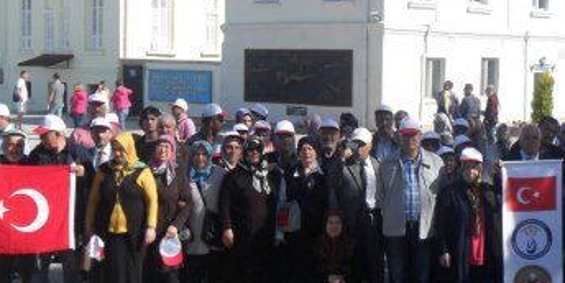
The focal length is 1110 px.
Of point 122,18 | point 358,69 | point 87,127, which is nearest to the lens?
point 87,127

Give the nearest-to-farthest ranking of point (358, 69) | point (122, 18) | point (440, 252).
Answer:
point (440, 252) → point (358, 69) → point (122, 18)

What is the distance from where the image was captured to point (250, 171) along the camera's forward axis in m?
9.99

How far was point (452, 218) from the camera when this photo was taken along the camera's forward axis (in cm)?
924

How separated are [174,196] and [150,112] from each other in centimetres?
134

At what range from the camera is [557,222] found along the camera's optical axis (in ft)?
30.8

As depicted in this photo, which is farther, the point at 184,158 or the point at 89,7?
the point at 89,7

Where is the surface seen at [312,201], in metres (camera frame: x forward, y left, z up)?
(9.89, -0.27, -0.54)

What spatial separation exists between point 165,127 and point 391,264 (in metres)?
2.98

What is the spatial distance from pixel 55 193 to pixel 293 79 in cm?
2531

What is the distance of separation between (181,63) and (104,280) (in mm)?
28973

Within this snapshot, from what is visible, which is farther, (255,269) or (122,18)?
(122,18)

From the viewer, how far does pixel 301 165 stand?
10.1m

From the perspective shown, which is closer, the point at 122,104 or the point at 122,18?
the point at 122,104

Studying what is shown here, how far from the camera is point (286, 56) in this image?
1387 inches

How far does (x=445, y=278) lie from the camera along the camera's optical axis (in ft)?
31.2

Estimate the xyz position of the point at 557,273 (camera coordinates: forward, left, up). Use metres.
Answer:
(9.37, -2.34, -1.13)

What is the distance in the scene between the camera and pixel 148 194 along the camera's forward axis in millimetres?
9671

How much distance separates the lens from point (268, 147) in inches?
470

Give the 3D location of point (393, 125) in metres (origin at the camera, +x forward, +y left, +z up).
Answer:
(12.75, -1.28, 0.18)

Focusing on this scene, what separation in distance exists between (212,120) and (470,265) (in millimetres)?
4270

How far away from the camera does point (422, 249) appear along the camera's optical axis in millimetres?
9394

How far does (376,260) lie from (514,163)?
1.50 m
